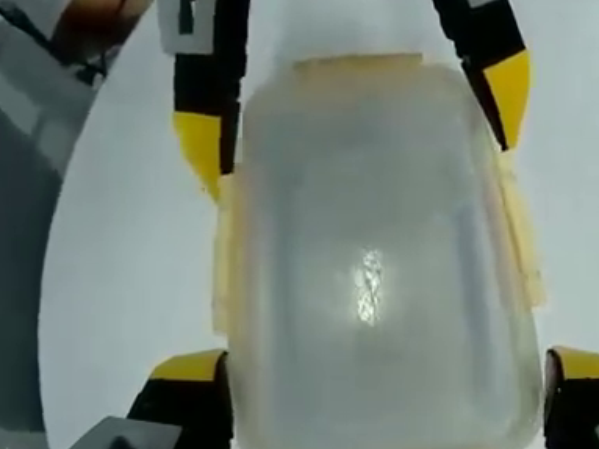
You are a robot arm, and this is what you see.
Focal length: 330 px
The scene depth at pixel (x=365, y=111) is 0.17 metres.
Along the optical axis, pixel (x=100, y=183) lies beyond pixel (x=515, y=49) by 0.16 metres.
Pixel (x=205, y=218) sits 0.21 metres from the camera.
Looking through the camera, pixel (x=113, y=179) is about 0.25 metres away.
